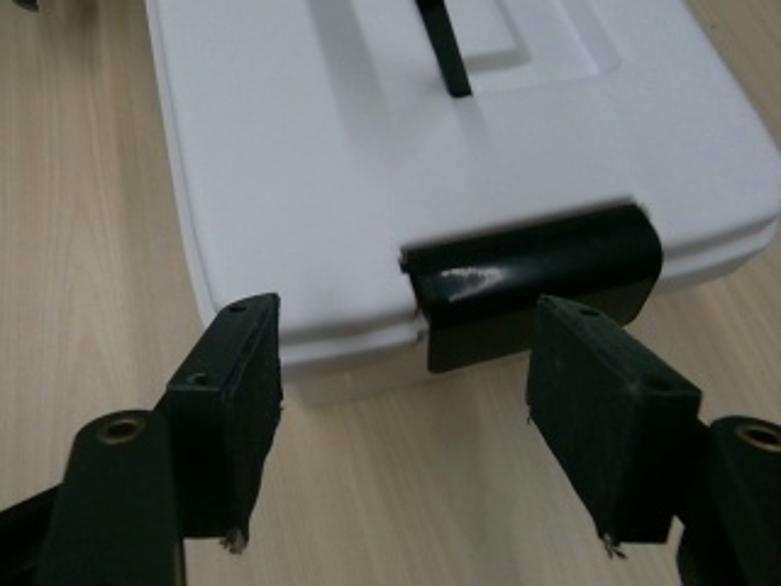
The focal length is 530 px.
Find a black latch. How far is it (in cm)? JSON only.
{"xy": [584, 257], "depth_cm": 14.3}
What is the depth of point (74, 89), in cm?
33.3
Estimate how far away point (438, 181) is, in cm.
15.4
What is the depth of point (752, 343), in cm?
28.6
